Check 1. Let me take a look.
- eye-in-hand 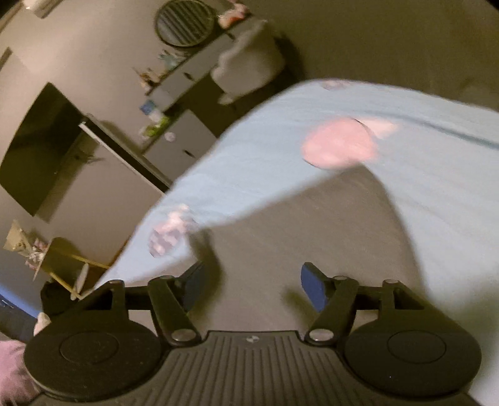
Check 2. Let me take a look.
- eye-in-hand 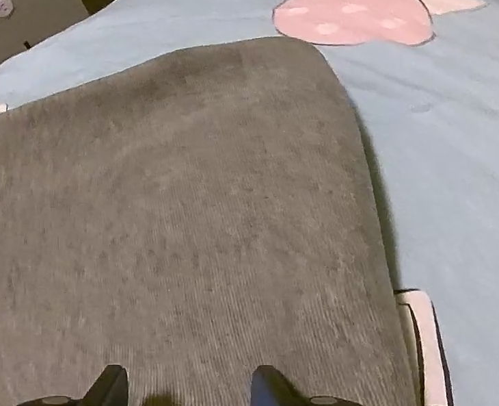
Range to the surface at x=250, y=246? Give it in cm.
About 17.3 centimeters from the camera.

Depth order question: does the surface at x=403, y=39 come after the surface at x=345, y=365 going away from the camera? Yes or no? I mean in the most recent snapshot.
Yes.

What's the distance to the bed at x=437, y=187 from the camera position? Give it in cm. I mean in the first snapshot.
Approximately 18.9 centimeters.

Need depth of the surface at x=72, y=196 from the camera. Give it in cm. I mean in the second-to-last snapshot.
Maybe 155.1 centimeters.

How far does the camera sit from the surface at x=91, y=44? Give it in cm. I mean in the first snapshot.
Depth: 109.7 centimeters.

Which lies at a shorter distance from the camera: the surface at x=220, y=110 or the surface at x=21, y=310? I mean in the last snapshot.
The surface at x=21, y=310, it seems.

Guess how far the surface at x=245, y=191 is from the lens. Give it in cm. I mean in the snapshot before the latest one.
It's roughly 40.0 centimeters from the lens.

